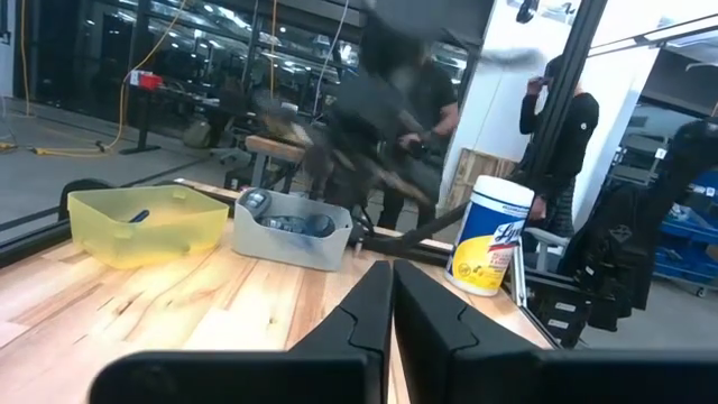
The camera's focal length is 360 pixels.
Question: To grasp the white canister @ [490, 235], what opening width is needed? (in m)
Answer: ~0.108 meters

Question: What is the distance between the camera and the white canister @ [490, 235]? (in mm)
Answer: ~663 millimeters

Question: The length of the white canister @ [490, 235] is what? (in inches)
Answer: ~8.7 inches

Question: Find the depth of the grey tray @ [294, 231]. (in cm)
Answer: ~64.3 centimeters

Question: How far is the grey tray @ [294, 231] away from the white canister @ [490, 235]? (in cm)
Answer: ~35.5 centimeters

